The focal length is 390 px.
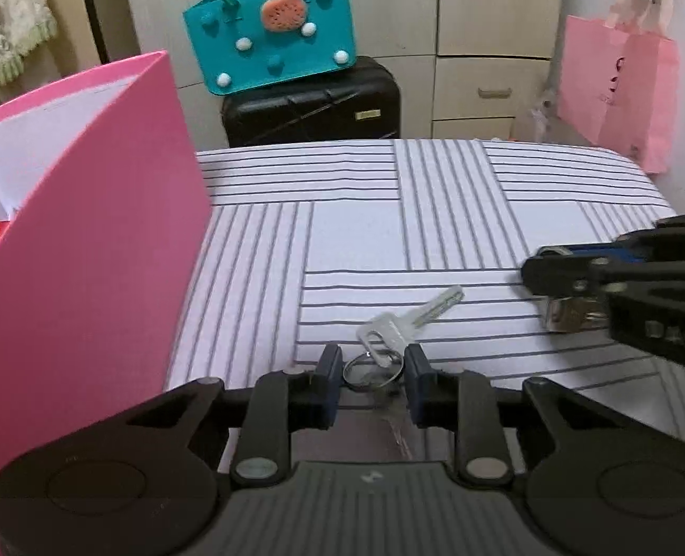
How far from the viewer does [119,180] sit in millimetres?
137

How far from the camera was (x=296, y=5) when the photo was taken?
1.810ft

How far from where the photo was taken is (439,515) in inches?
1.94

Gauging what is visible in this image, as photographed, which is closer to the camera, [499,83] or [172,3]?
[172,3]

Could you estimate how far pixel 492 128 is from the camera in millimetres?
1010

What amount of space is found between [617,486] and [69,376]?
0.144 metres

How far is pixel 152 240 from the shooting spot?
0.547 feet

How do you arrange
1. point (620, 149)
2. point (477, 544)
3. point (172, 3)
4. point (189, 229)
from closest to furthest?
point (477, 544) → point (189, 229) → point (620, 149) → point (172, 3)

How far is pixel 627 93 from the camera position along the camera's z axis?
52.1 centimetres

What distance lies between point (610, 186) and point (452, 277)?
0.173 m

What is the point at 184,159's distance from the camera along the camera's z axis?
0.667 ft

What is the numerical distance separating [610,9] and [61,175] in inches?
35.60

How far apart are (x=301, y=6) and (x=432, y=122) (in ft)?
1.749

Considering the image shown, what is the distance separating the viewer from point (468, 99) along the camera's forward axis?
0.934 metres

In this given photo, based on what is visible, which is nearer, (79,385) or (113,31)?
(79,385)

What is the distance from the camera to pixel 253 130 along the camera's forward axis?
697 millimetres

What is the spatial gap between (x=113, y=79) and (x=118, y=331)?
0.143 meters

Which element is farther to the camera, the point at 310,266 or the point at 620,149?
the point at 620,149

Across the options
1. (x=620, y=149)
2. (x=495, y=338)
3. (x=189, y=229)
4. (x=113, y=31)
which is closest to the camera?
(x=495, y=338)

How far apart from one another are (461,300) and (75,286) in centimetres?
17.0

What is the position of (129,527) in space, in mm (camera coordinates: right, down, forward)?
(-32, 37, 43)

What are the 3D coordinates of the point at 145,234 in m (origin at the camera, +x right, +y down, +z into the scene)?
(-0.088, -0.019, 0.160)

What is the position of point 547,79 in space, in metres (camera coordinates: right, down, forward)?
(0.567, -0.554, 0.891)
